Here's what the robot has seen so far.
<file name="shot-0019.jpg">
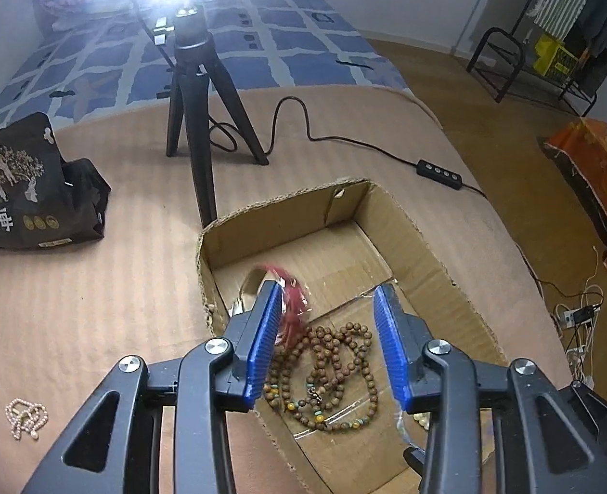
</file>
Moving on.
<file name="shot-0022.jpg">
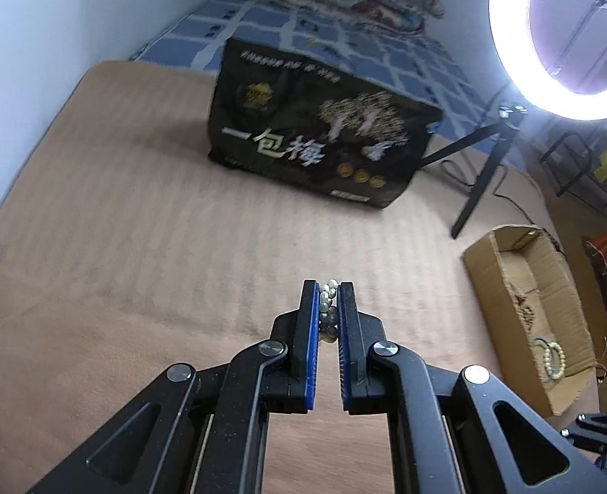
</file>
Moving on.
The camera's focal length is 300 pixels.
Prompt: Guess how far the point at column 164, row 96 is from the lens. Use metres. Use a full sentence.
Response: The point at column 164, row 96 lies at roughly 0.359 m from the camera.

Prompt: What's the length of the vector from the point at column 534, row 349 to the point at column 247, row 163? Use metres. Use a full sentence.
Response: Between the point at column 534, row 349 and the point at column 247, row 163, the distance is 0.465 m.

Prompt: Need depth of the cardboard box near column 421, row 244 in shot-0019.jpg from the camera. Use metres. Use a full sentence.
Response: Along the camera's viewing axis, the cardboard box near column 421, row 244 in shot-0019.jpg is 0.240 m out.

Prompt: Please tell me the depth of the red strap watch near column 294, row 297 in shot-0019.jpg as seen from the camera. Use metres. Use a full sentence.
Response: The depth of the red strap watch near column 294, row 297 in shot-0019.jpg is 0.228 m.

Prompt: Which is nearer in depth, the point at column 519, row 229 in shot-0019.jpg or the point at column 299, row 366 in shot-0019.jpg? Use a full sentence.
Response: Checking the point at column 519, row 229 in shot-0019.jpg against the point at column 299, row 366 in shot-0019.jpg, the one with less depth is the point at column 299, row 366 in shot-0019.jpg.

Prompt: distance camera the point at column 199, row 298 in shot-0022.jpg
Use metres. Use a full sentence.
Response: The camera depth at the point at column 199, row 298 in shot-0022.jpg is 0.252 m.

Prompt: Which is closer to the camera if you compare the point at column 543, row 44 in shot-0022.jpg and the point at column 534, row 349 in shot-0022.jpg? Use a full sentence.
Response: Comparing the point at column 543, row 44 in shot-0022.jpg and the point at column 534, row 349 in shot-0022.jpg, the smaller distance from the camera belongs to the point at column 543, row 44 in shot-0022.jpg.

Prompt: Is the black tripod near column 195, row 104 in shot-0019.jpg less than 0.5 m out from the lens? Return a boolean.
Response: true

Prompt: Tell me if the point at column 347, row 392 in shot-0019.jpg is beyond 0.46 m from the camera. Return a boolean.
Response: false

